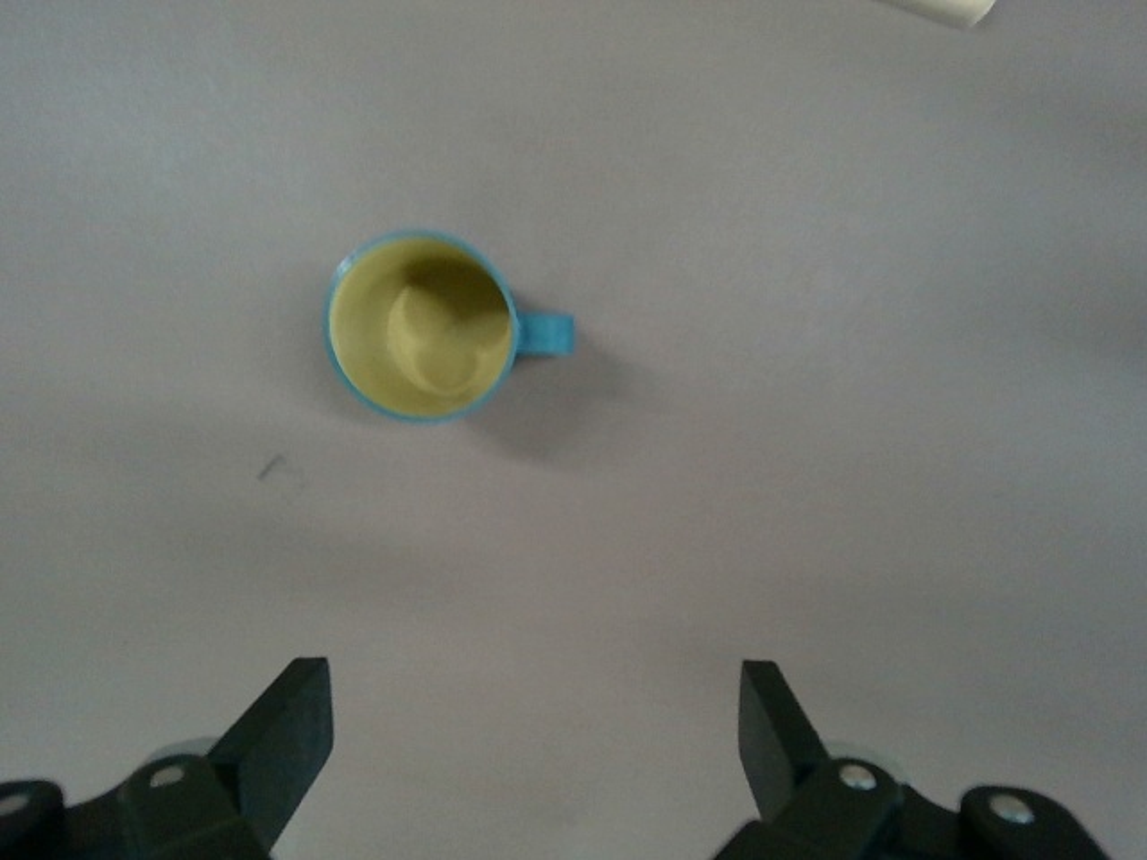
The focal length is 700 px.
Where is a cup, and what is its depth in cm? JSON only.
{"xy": [427, 330], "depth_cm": 39.1}
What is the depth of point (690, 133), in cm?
38.5
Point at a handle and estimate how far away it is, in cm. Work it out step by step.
Pixel: (547, 332)
Edge pixels: (520, 335), (574, 335)
Apparent size = 574 - 520 = 54 px
Real size ≈ 2.5 cm
Depth = focal length × real size / apparent size = 700 × 2.5 / 54 = 32.4 cm
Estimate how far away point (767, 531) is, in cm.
41.4
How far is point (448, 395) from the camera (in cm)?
38.5
